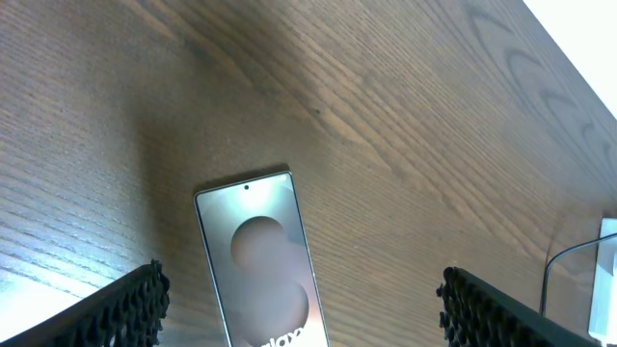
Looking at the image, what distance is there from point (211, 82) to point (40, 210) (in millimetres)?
136

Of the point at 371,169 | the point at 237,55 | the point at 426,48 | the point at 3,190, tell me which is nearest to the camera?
the point at 3,190

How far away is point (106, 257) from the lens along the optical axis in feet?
0.652

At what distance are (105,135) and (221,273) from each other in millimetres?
122

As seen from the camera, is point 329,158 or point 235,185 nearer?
point 235,185

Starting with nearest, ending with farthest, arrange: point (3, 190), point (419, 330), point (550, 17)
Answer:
point (3, 190), point (419, 330), point (550, 17)

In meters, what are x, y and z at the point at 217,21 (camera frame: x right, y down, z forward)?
(-0.073, -0.119, 0.242)

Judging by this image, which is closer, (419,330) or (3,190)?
(3,190)

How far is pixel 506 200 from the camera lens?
0.418 meters

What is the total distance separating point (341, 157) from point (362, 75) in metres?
0.087

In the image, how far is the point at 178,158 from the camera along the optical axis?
22.3 centimetres

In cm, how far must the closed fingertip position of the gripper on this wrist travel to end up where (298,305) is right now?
17.6

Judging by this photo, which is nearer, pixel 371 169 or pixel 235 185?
pixel 235 185

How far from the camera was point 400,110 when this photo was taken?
332 mm

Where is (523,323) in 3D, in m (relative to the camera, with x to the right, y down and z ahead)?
(0.043, 0.030, 0.063)

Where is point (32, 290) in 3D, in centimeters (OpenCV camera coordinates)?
(-16.2, 6.8, 18.1)

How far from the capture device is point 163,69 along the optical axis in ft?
0.727

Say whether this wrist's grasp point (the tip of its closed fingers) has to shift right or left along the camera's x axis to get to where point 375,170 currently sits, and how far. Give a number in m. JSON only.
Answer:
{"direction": "right", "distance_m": 0.065}

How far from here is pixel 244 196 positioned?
235mm

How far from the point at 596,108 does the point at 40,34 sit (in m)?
0.798

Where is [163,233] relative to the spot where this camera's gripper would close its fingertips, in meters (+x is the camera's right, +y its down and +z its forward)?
(-0.101, 0.008, 0.121)

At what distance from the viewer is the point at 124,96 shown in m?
0.209

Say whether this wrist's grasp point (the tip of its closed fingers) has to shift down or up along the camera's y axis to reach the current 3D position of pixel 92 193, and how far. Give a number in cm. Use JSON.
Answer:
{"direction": "up", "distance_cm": 2.2}

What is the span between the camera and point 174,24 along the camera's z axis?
0.227m

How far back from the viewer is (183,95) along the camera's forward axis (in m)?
0.227

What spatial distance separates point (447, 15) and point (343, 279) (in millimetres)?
333

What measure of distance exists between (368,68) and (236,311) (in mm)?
251
